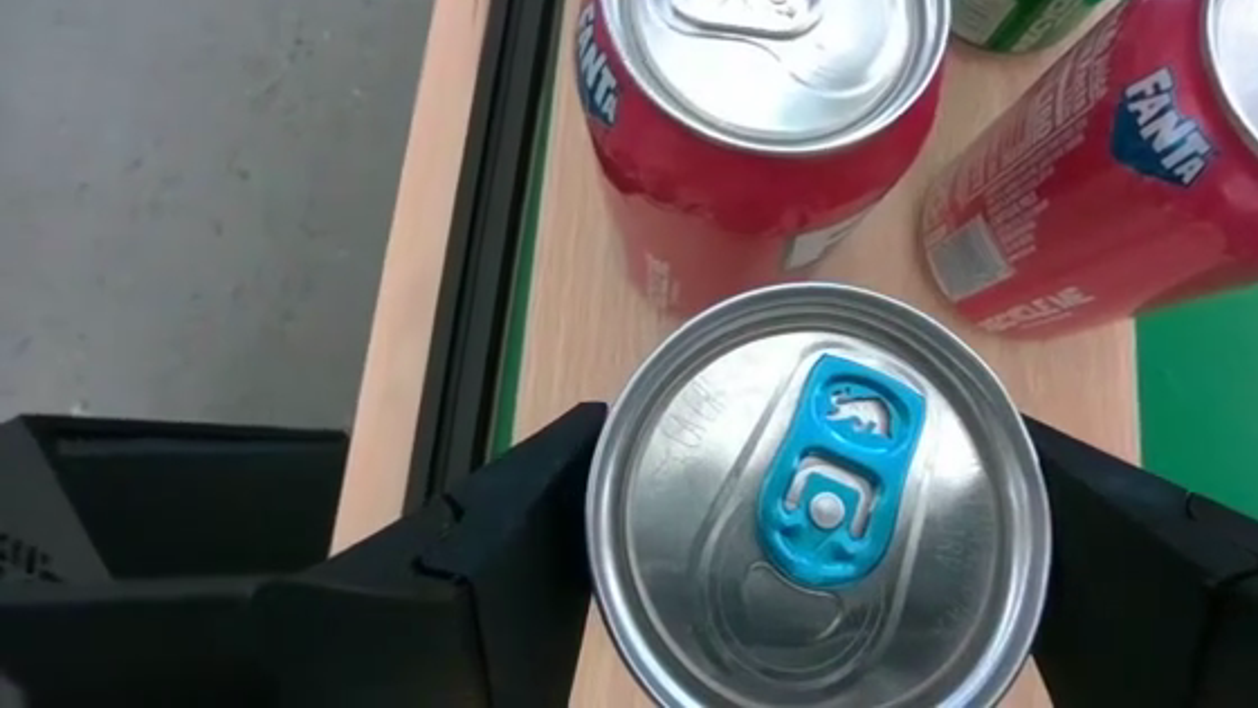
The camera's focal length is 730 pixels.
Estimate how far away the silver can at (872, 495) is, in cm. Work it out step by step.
Real size ≈ 5.1 cm
Edge pixels: (589, 493), (1045, 497)
Size in the image = √((1045 − 589)² + (497 − 493)²) = 456 px
Depth = focal length × real size ÷ size in the image = 730 × 5.1 ÷ 456 = 8.2 cm
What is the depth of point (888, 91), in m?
0.12
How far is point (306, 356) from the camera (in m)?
1.04
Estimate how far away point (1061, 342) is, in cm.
24.8
